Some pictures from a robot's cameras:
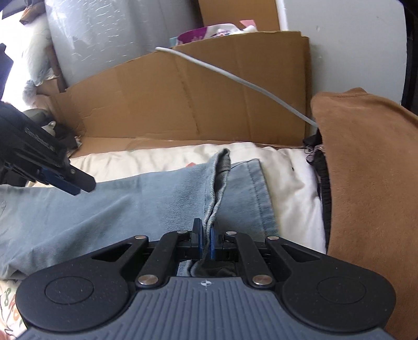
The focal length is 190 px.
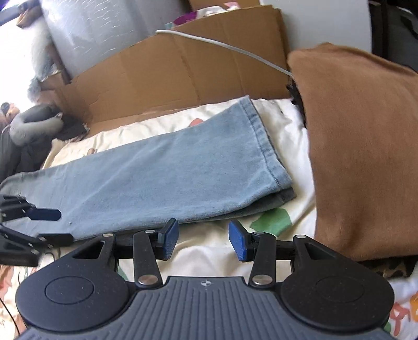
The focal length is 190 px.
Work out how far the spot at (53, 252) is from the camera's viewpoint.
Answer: 254 millimetres
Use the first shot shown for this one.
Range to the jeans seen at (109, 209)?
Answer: 270 millimetres
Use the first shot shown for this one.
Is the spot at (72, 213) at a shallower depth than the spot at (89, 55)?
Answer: yes
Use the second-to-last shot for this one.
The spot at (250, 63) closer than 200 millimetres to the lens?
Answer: no
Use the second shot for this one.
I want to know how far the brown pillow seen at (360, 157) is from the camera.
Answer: 122 millimetres
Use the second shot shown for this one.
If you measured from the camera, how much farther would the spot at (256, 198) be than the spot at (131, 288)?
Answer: 156 millimetres
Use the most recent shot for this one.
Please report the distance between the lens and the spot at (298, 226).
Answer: 188 millimetres
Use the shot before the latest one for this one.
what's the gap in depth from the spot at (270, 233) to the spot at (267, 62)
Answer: 46 millimetres
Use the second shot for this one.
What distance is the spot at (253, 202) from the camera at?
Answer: 220 millimetres
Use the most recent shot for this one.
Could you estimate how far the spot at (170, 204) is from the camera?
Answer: 265 millimetres
